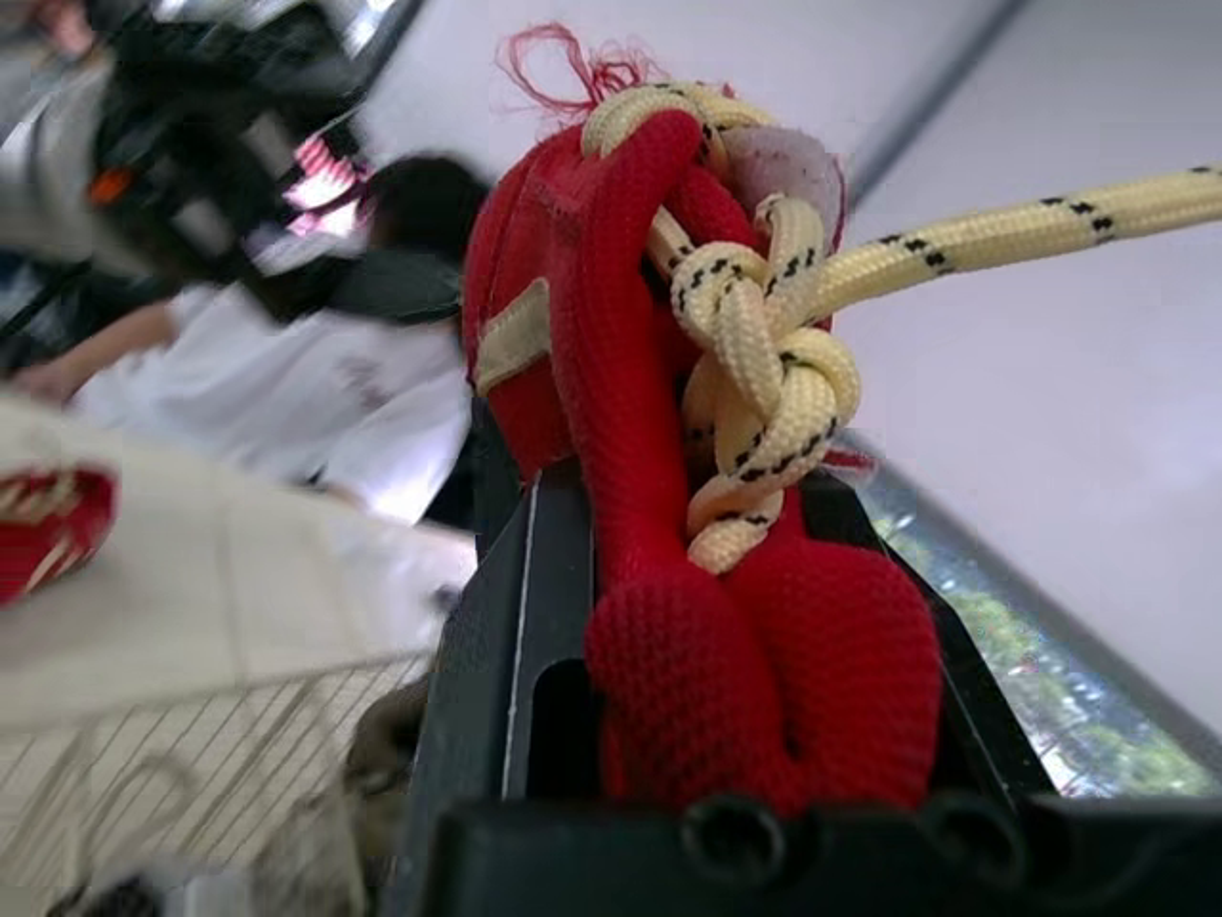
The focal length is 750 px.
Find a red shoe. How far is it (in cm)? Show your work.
Position in the image: (58, 514)
Edges: (59, 469), (59, 577)
Apparent span = 577 - 469 = 108 px
Actual span ≈ 7.2 cm
Distance from the camera = focal length · actual span / apparent span = 750 · 7.2 / 108 = 50.0 cm
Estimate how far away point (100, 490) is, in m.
0.51
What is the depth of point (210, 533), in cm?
64.8
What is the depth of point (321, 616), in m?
0.64
